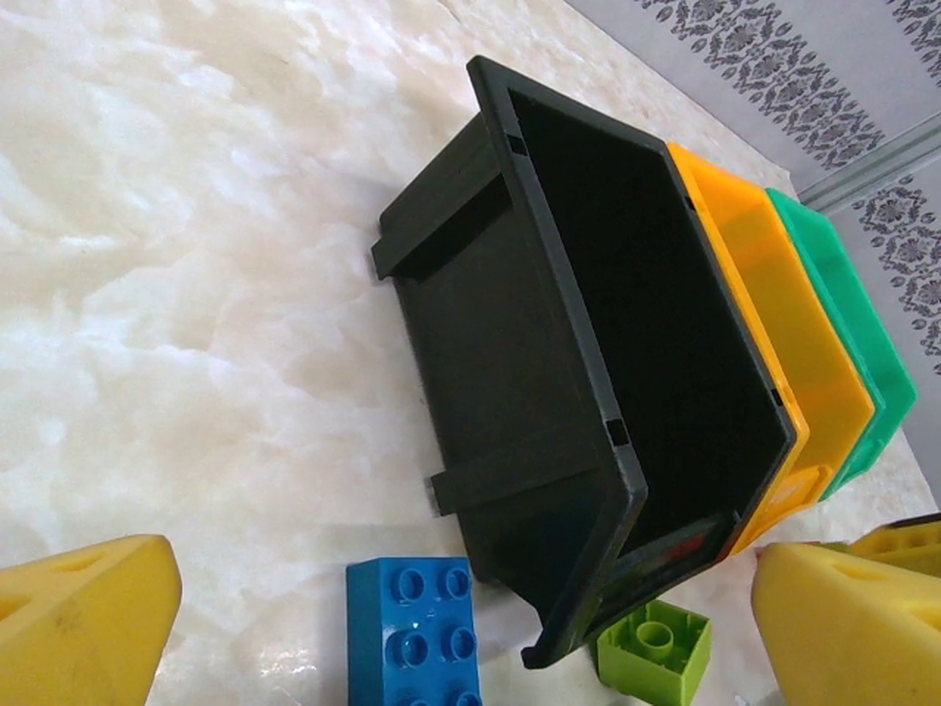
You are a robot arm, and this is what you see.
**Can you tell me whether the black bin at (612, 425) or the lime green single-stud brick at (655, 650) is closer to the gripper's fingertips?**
black bin

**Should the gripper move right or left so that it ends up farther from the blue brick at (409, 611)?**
right

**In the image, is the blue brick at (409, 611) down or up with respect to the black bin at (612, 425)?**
down

